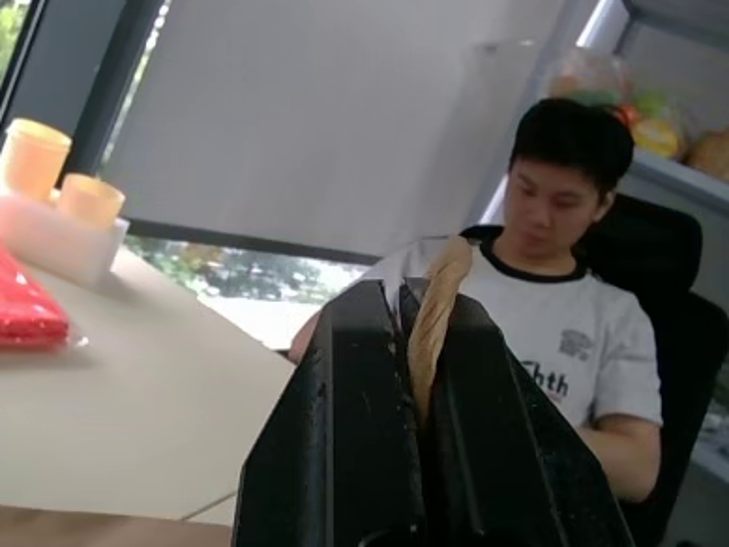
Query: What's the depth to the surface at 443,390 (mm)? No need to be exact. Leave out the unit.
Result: 69
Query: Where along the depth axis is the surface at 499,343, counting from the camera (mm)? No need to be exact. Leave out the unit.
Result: 75
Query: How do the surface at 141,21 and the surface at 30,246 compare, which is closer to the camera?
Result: surface at 30,246
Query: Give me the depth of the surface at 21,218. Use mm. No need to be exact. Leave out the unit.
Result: 664
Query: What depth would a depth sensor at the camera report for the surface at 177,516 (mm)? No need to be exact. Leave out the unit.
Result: 427
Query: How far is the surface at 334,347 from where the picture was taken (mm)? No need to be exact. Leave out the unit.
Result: 72
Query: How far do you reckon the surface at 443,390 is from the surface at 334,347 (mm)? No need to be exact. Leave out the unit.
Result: 11
